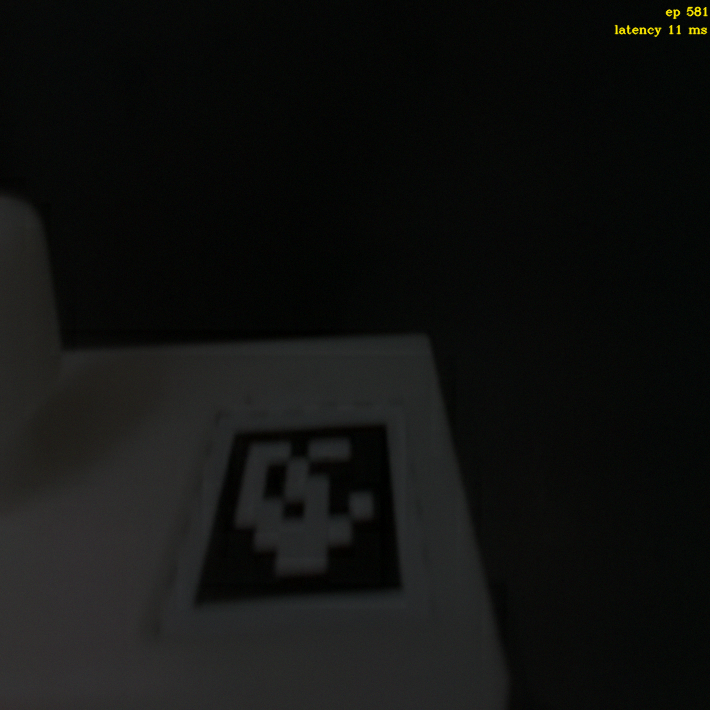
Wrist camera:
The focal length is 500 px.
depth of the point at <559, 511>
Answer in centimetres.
It's about 14.1 cm away.
